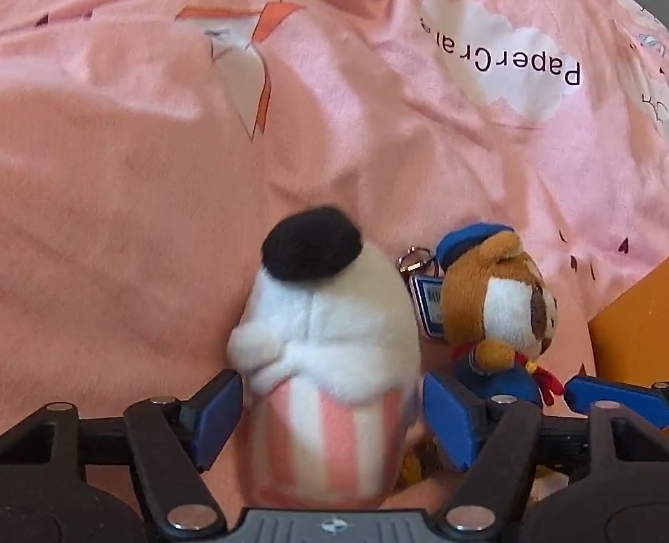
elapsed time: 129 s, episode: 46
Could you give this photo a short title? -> Plush toys on pink fabric
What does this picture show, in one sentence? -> A black gripper with blue pads reaches around a white plush toy with a pink-striped lower half, next to a small brown bear keychain in a blue cap, on pink printed fabric.
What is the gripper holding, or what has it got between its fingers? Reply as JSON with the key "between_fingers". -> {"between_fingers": "white plush toy with a pink-striped lower half"}
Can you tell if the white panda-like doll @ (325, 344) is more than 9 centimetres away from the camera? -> yes
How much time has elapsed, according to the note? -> The elapsed time is 129 s.
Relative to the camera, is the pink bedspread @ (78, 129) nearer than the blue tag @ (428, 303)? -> yes
